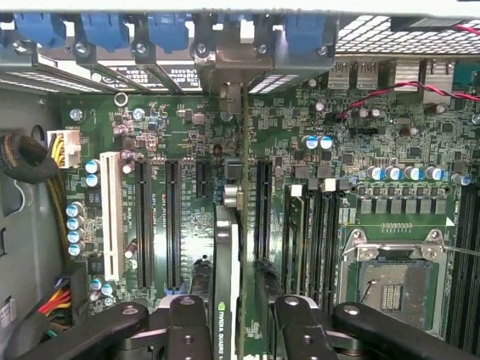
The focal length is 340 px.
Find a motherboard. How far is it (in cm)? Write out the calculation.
Pixel: (347, 205)
Opposite edges: (69, 237), (471, 210)
Apparent size = sqrt((471 - 69)^2 + (237 - 210)^2) = 403 px
Physical size: about 27.8 cm
Distance from the camera = focal length * physical size / apparent size = 340 * 27.8 / 403 = 23.5 cm
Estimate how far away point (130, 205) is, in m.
0.229
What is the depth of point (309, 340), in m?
0.083
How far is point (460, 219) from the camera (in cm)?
23.3
